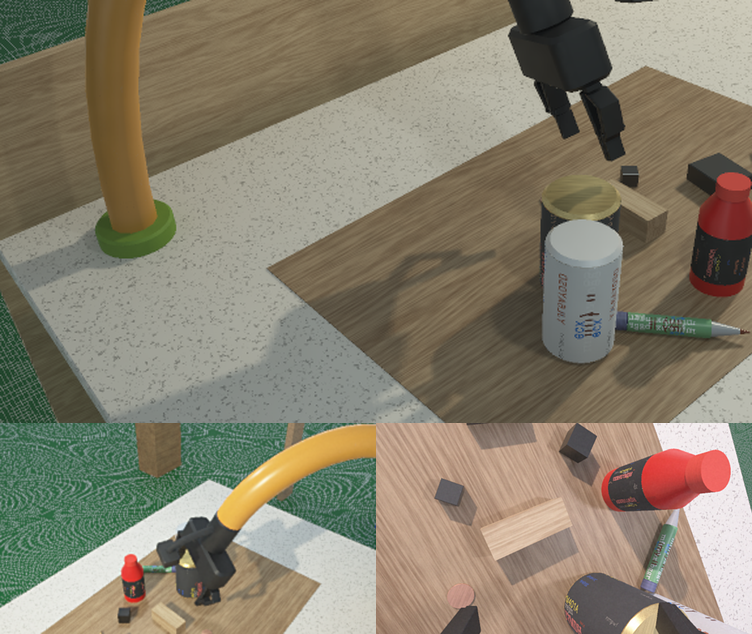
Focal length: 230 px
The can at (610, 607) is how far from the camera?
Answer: 18.3 cm
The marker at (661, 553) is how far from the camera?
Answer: 28.0 cm
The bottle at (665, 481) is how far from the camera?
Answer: 18.0 cm
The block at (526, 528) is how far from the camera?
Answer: 20.7 cm
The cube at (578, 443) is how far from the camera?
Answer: 22.6 cm
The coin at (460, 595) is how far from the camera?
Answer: 21.7 cm
